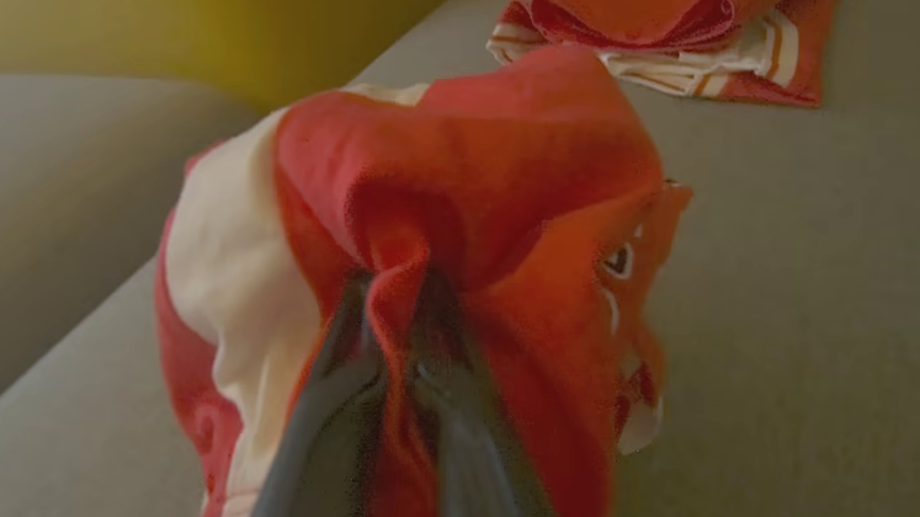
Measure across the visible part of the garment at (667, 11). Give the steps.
True span ≈ 17.8 cm
Edges: (528, 0), (830, 25)
Apparent span = √((830 − 528)² + (25 − 0)²) = 303 px
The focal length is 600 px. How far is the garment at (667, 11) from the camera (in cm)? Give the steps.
Depth = focal length × true span / apparent span = 600 × 17.8 / 303 = 35.2 cm
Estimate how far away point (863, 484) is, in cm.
17.1
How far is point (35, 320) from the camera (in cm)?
46.4
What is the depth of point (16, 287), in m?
0.464
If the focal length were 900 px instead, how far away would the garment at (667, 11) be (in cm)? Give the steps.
Depth = focal length × true span / apparent span = 900 × 17.8 / 303 = 52.9 cm
